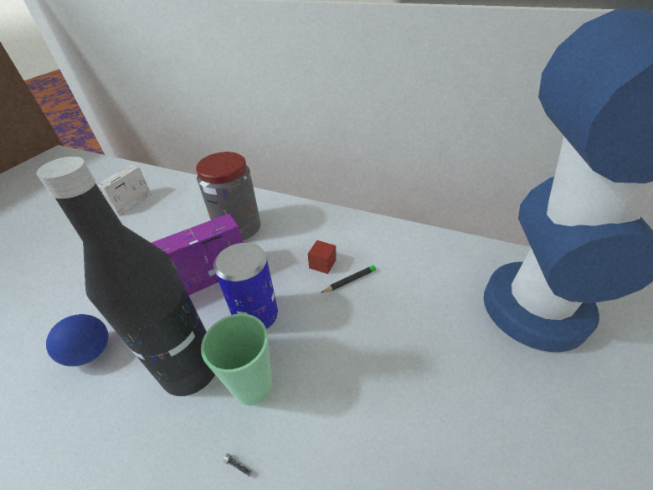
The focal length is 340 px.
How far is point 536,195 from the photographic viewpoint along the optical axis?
418 millimetres

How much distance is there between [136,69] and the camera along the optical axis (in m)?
0.820

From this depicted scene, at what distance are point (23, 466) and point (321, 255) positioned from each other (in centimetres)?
43.3

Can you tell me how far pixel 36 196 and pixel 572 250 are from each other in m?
0.996

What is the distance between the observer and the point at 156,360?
35.8cm

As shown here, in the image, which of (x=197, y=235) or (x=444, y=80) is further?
(x=444, y=80)

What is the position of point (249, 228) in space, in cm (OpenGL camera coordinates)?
(-14.0, 3.0, -61.4)

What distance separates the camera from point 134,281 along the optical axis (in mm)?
292

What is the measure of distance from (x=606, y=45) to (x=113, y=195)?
2.488 feet

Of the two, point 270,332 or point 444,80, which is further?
point 444,80

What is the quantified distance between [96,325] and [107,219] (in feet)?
0.815

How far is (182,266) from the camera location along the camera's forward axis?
19.61 inches

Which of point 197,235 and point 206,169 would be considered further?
point 206,169

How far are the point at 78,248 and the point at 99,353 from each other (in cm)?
27.8

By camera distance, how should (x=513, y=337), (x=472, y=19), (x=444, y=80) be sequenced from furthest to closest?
(x=444, y=80) → (x=472, y=19) → (x=513, y=337)

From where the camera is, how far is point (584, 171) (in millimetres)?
317

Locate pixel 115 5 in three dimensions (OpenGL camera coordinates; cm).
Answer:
(-45.4, 51.5, -73.0)

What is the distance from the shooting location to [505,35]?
51.6cm

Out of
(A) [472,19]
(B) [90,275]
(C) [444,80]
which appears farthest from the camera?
(C) [444,80]

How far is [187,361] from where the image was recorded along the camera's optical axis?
1.252 ft

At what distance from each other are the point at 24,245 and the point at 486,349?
82.0cm

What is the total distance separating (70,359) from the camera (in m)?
0.418

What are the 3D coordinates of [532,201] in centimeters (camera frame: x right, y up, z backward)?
(25.5, 5.4, -42.2)
